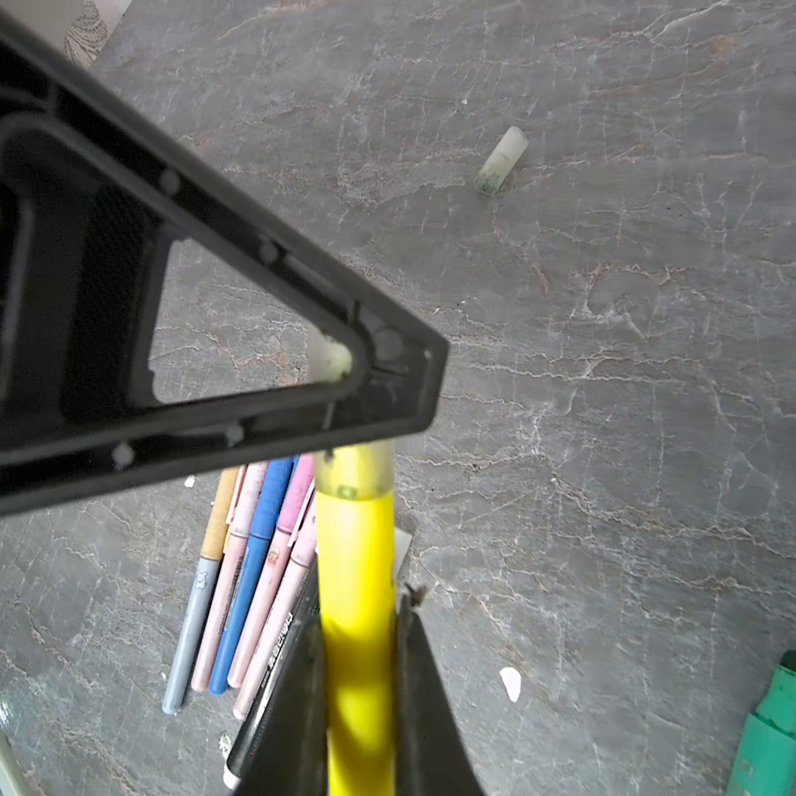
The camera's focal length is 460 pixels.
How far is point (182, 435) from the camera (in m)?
0.070
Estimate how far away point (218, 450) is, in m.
0.071
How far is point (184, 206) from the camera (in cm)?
6.7
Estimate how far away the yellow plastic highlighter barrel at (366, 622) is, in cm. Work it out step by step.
True span: about 1.4 cm
Edge pixels: (322, 624), (394, 622)
Span in pixels = sqrt((394 - 322)^2 + (624 - 622)^2) = 72 px
Depth = focal length * true span / span in pixels = 460 * 1.4 / 72 = 8.9 cm
